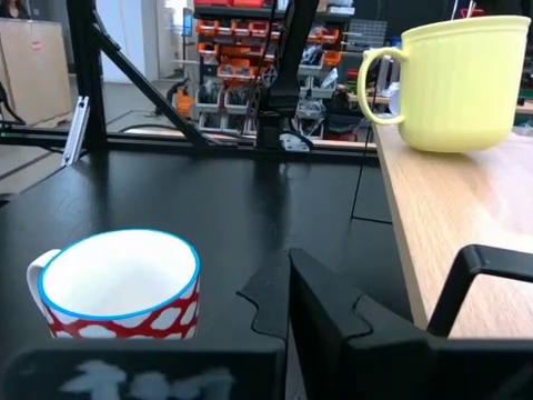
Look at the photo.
Relative to the jaws, the side-to-side position of the patterned mug is 0.10 m left.
The approach-axis offset between the TCP and the patterned mug is 0.09 m.
